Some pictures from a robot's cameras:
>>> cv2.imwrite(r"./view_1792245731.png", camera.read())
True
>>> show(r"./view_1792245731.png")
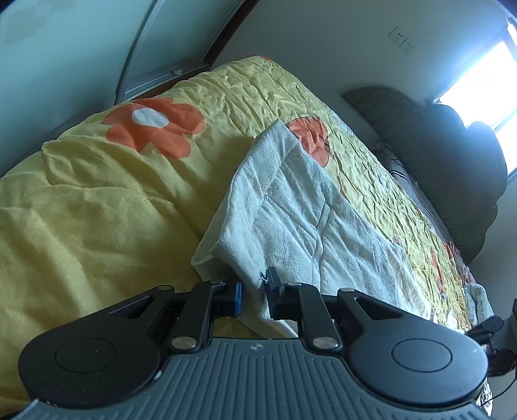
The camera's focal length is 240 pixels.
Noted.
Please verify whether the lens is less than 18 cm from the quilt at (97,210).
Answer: Yes
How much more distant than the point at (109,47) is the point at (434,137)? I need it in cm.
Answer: 75.6 cm
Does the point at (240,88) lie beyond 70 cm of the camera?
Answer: No
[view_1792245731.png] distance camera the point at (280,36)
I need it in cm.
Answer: 109.4 cm
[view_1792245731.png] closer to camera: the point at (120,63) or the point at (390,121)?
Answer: The point at (120,63)
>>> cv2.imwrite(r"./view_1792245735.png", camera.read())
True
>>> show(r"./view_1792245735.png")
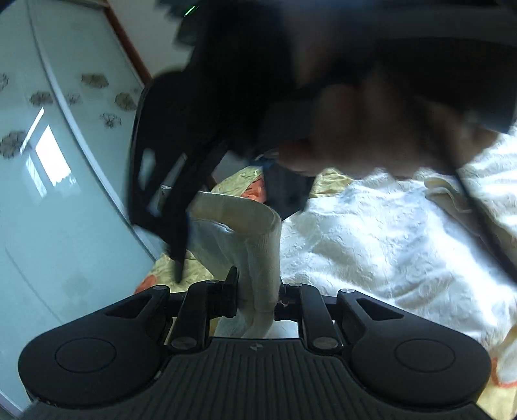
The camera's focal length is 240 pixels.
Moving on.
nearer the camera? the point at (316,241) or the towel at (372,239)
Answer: The towel at (372,239)
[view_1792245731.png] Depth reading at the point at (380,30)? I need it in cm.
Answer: 91.0 cm
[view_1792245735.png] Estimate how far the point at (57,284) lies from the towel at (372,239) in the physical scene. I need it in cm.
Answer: 71.7 cm
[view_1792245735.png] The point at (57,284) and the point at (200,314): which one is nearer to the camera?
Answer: The point at (200,314)
